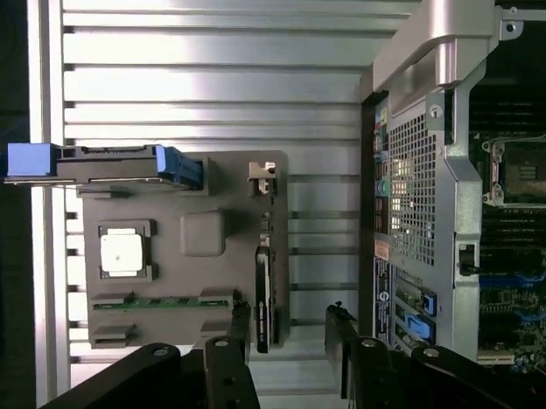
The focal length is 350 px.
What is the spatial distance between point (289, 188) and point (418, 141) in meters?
0.150

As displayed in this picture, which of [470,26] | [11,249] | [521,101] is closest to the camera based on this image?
[470,26]

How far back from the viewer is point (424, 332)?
24.3 cm

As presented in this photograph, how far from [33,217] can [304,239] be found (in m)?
0.297

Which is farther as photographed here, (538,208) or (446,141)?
(538,208)

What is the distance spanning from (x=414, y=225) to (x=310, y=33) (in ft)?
0.785

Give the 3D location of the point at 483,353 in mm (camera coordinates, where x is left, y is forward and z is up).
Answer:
(-224, 360, -159)

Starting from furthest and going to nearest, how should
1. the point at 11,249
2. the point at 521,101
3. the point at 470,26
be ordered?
the point at 11,249
the point at 521,101
the point at 470,26

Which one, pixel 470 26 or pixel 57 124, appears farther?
pixel 57 124

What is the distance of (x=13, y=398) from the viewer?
124.1cm

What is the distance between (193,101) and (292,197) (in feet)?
0.493

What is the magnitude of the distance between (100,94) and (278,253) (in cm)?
26.0

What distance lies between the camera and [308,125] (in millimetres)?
377

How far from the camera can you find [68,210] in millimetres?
373

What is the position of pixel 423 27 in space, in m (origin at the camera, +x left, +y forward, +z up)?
(-0.099, 0.227, 0.117)

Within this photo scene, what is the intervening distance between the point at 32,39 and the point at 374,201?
409 millimetres

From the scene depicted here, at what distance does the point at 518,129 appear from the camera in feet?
1.193

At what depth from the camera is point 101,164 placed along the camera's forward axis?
8.63 inches

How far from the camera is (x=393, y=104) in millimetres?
320

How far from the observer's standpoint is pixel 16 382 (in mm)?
1241

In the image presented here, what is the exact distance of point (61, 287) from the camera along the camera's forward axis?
0.373 meters

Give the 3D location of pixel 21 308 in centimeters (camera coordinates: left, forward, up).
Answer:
(92.2, 124.2, -38.4)

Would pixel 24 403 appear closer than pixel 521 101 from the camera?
No
